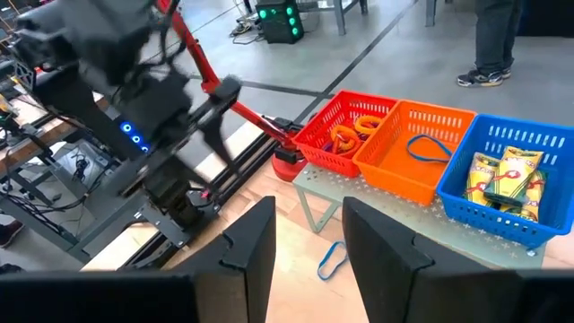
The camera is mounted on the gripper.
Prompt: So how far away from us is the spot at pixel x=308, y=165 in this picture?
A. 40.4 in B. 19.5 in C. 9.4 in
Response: B

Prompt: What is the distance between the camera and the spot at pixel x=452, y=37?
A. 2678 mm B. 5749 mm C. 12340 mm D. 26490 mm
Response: A

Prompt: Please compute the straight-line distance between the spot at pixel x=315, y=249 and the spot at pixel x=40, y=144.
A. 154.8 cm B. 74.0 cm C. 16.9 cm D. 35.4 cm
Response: A

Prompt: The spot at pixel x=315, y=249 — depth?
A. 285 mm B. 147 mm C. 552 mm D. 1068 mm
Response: C

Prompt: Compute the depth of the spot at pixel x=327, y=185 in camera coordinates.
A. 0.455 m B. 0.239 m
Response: A

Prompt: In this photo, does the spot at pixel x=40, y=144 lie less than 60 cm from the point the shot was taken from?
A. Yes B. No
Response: B

